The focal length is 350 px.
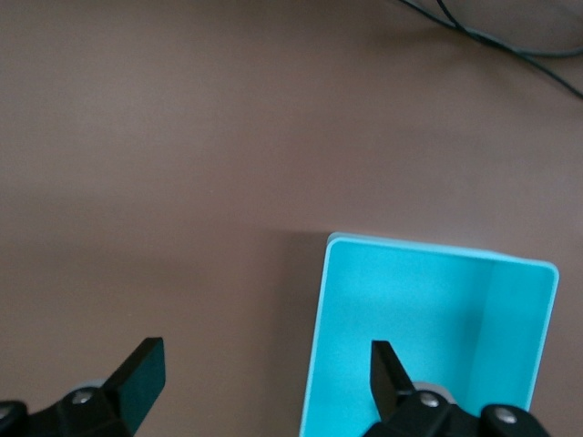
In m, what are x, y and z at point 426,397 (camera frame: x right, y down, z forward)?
(0.040, 0.053, 0.104)

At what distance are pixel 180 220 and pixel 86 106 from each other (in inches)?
7.40

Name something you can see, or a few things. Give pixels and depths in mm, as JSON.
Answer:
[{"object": "bin", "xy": [429, 320], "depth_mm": 464}]

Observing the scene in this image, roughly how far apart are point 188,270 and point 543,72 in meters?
0.514

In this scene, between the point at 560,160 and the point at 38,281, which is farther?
the point at 38,281

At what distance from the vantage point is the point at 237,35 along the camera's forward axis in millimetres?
434

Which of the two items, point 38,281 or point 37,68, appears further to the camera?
point 38,281

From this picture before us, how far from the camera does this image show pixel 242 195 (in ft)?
1.491

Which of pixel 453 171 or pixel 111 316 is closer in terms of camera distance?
pixel 453 171

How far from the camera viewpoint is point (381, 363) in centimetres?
13.0

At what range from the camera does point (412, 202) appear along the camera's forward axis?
1.481ft

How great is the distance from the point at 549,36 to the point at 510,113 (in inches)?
3.90

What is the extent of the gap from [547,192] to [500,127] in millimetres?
105

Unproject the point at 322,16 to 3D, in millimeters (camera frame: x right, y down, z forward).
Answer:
(36, -249, 429)

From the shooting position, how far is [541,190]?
0.447 m

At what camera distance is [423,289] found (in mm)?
460

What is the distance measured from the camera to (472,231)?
0.454m

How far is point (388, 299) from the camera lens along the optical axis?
1.517 ft
